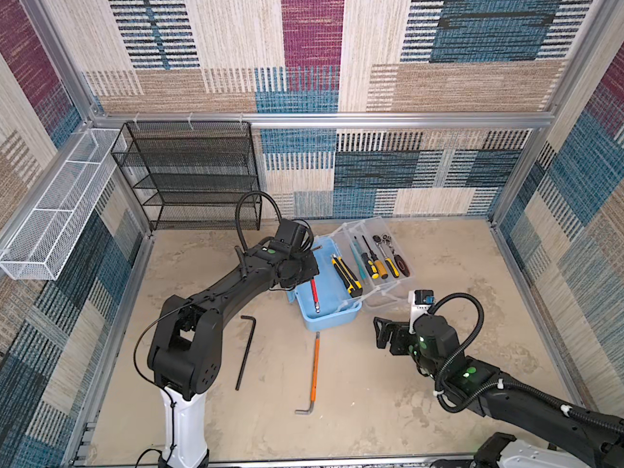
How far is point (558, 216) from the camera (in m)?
0.972
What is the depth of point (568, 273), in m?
0.940
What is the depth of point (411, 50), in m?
0.848
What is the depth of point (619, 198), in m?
0.772
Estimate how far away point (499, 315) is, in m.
1.005
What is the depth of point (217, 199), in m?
1.189
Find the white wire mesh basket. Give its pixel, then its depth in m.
(43, 241), 0.727 m
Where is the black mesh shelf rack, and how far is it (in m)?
(185, 174), 1.126 m
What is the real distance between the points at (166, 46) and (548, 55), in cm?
89.5
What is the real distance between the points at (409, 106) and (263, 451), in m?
0.917
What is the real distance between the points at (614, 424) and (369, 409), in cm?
48.0
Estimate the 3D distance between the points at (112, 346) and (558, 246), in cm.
124.2
